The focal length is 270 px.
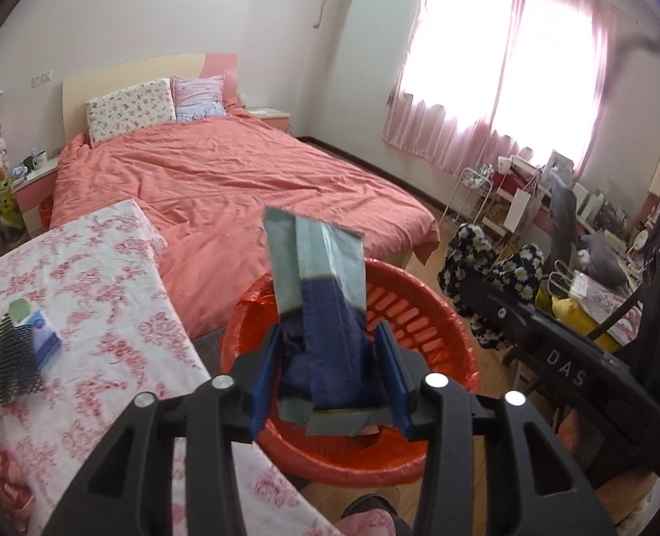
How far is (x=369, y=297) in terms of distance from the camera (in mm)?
385

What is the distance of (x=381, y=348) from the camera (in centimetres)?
9.8

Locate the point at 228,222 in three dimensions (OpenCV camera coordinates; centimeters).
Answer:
(-30.6, -13.6, 76.7)

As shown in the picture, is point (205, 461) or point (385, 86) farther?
point (385, 86)

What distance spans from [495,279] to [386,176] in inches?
102.73

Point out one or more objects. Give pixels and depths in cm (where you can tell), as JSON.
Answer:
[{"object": "crumpled silver-and-navy foil wrapper", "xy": [321, 295], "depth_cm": 10.3}, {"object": "small blue-and-white carton", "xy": [45, 335]}, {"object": "salmon-pink cover", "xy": [243, 181], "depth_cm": 100.2}, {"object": "orange bag", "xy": [424, 326], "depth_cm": 34.5}]

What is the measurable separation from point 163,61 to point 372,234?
202.2 centimetres

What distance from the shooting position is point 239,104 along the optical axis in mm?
1893

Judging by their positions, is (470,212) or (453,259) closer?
(453,259)

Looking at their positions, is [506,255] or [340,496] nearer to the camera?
[340,496]

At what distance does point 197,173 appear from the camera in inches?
39.74

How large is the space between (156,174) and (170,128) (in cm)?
73.5

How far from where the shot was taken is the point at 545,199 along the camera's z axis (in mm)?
1291

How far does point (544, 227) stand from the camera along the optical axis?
4.420 ft

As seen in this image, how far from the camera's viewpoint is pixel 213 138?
134.8cm

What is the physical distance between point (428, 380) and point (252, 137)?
1658mm

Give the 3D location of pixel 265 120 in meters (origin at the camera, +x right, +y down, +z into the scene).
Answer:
(-0.544, -1.247, 2.004)

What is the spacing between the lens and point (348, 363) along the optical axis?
9.6 centimetres
